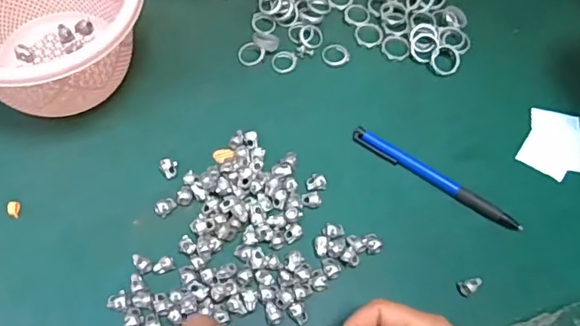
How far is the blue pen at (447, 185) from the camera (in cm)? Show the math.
Opposite edges: (353, 131), (522, 230)
True size across the view ≈ 14.9 cm
Size in the image = √((522 - 353)² + (230 - 131)²) = 196 px
Focal length ≈ 500 px
Distance = focal length · true size / size in the image = 500 · 14.9 / 196 = 38.0 cm
